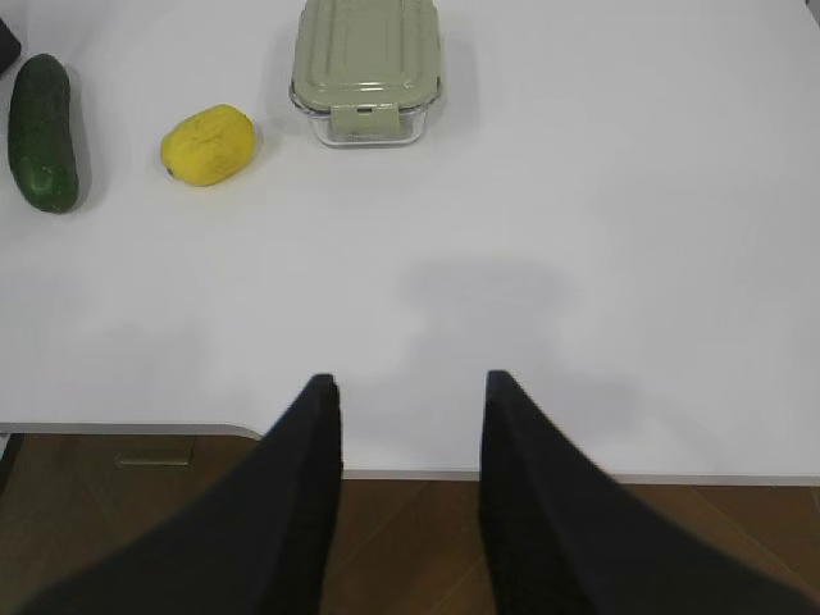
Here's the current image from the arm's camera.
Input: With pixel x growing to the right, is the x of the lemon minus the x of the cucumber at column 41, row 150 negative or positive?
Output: positive
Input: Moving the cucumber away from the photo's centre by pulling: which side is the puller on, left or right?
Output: left
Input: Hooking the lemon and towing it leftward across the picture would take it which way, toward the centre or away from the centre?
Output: away from the centre
